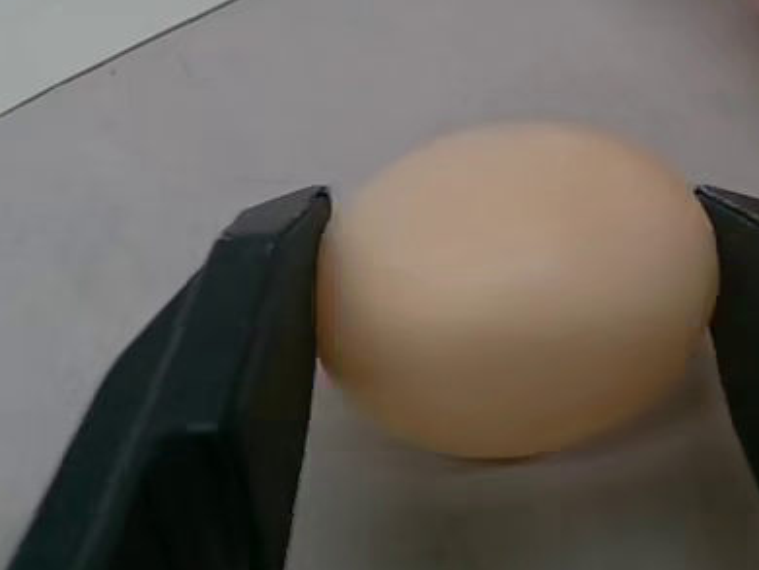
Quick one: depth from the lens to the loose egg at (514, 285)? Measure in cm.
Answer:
Around 8 cm.
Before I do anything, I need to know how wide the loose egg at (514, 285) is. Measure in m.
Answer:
Just about 0.05 m.
